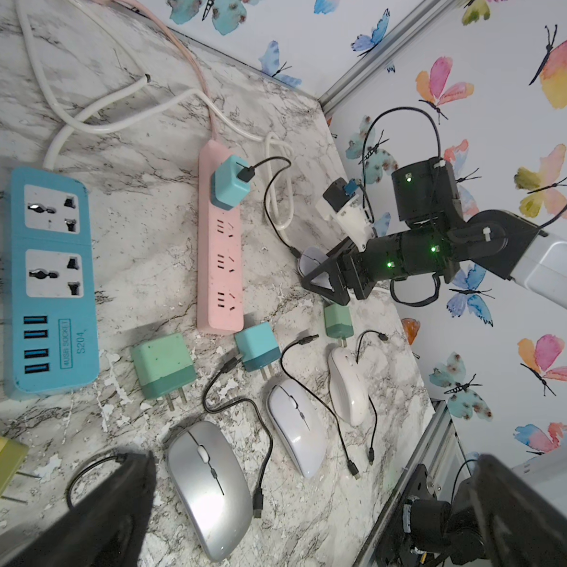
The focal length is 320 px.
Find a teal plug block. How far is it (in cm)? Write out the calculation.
Location: (230, 190)
Edge pixels: (216, 169), (244, 197)
Apparent span = √((244 − 216)² + (197 − 169)²) = 40 px
True span ≈ 4.5 cm
Distance = focal length × true span / apparent span = 320 × 4.5 / 40 = 36.0 cm
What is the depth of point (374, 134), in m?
0.77
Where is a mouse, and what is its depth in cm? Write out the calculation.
Location: (207, 476)
Edge pixels: (183, 503), (244, 475)
Apparent span = √((244 − 183)² + (503 − 475)²) = 67 px
True span ≈ 5.7 cm
Distance = focal length × true span / apparent span = 320 × 5.7 / 67 = 27.2 cm
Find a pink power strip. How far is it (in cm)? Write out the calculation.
Location: (220, 304)
Edge pixels: (198, 237), (240, 237)
Apparent span = 240 − 198 = 42 px
True span ≈ 4.8 cm
Distance = focal length × true span / apparent span = 320 × 4.8 / 42 = 36.6 cm
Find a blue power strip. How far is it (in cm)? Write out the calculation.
Location: (51, 308)
Edge pixels: (51, 173), (51, 393)
Apparent span = 393 − 173 = 220 px
True span ≈ 15.8 cm
Distance = focal length × true span / apparent span = 320 × 15.8 / 220 = 23.0 cm
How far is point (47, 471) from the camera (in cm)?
22.5
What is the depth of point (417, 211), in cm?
37.0
